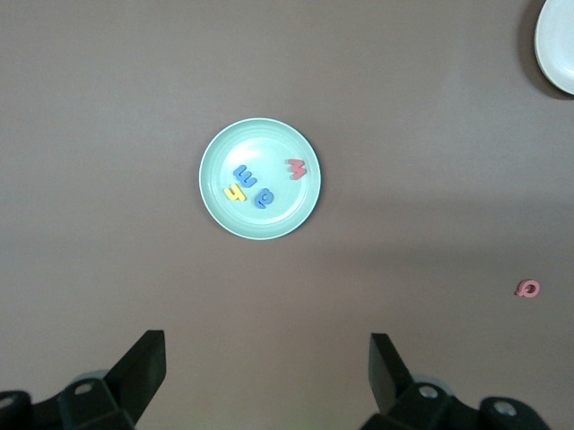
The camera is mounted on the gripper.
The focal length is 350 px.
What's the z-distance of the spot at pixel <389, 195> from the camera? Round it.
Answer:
Approximately 60 cm
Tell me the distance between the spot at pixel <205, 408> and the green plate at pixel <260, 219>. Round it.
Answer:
Approximately 39 cm
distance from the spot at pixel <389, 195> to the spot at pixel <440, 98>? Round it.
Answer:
Approximately 18 cm
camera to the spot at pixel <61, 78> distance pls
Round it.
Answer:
Approximately 56 cm
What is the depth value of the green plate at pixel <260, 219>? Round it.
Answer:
Approximately 59 cm
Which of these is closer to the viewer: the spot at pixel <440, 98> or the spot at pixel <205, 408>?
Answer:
The spot at pixel <440, 98>
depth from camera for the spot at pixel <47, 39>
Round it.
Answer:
Approximately 55 cm
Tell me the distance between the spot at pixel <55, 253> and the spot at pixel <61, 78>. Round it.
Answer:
Approximately 30 cm
